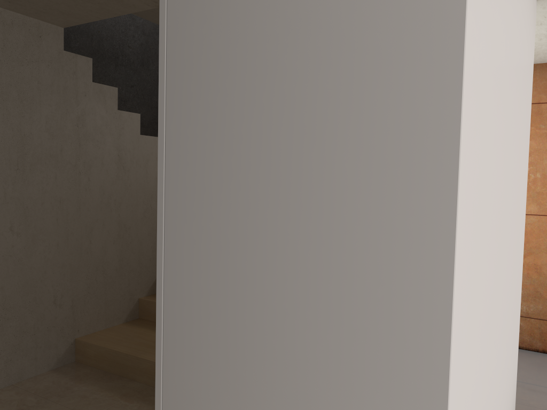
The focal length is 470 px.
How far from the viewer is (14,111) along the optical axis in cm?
315

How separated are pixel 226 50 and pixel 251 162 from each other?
22 cm

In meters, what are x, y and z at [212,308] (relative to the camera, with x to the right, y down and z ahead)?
(-0.12, 0.21, 0.94)

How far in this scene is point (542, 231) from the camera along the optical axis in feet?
13.6

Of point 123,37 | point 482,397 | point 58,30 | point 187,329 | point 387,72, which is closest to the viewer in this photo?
point 387,72

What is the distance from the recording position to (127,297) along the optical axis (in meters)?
4.09

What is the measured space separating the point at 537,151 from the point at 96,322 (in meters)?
3.99

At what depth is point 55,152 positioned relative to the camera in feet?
11.2

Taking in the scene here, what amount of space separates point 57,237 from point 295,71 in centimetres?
314

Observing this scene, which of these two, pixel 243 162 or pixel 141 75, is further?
pixel 141 75

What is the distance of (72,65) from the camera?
11.5ft

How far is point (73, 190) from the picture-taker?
357 centimetres

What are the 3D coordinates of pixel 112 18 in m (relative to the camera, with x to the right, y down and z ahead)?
(-1.63, -1.88, 4.78)

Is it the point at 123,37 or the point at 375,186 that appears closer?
the point at 375,186

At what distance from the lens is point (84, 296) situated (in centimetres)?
370

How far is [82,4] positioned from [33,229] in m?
1.55

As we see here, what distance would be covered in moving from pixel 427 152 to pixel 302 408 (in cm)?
49

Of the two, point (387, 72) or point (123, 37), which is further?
point (123, 37)

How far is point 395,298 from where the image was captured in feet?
2.47

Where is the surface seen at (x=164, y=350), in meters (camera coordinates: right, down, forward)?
(-0.23, 0.31, 1.01)

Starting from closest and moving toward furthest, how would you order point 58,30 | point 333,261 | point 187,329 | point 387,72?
point 387,72 < point 333,261 < point 187,329 < point 58,30

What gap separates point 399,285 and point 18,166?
3.13m

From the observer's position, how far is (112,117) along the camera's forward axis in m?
3.85
